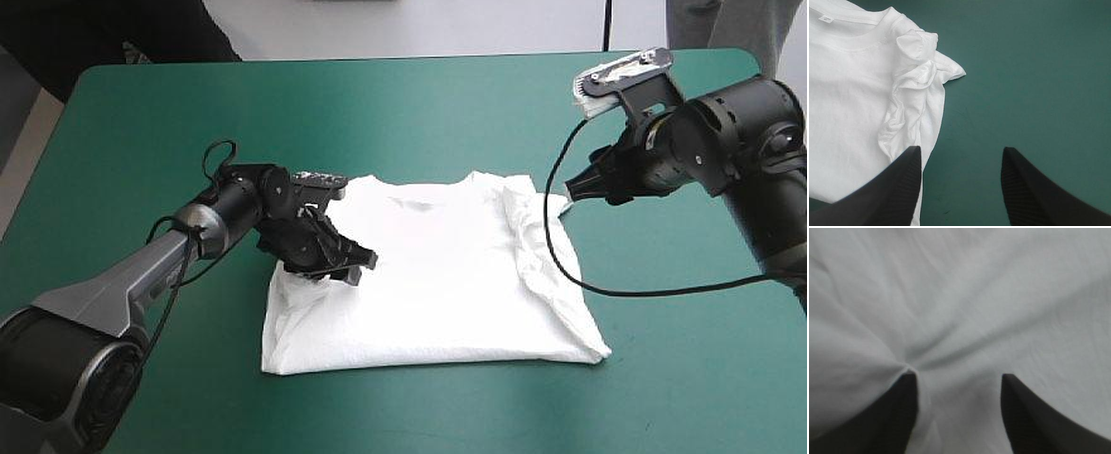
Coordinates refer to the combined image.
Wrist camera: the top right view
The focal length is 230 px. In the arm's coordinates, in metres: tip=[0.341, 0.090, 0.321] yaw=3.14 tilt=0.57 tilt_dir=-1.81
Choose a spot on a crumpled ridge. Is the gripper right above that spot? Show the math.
Crumpled ridge: pixel (909, 87)
Spot straight below the gripper: (936, 152)
Offset right in the image ≈ -0.042 m
Offset up in the image ≈ 0.088 m
Image right, in the arm's axes = (cos(yaw), sin(yaw)) = (cos(3.14), sin(3.14)) = (-1.000, 0.002)
Image up, in the arm's axes = (-sin(yaw), cos(yaw)) = (-0.002, -1.000)
Move = offset right × image right + offset up × image up = -0.042 × (-1.000, 0.002) + 0.088 × (-0.002, -1.000) = (0.042, -0.088) m
Target = tip + move = (0.341, 0.090) + (0.042, -0.088) = (0.383, 0.002) m
Length of the move = √(0.042² + (-0.088)²) = 0.098 m
Lined up (within 0.02 m)? 0.098 ≥ 0.02, so no
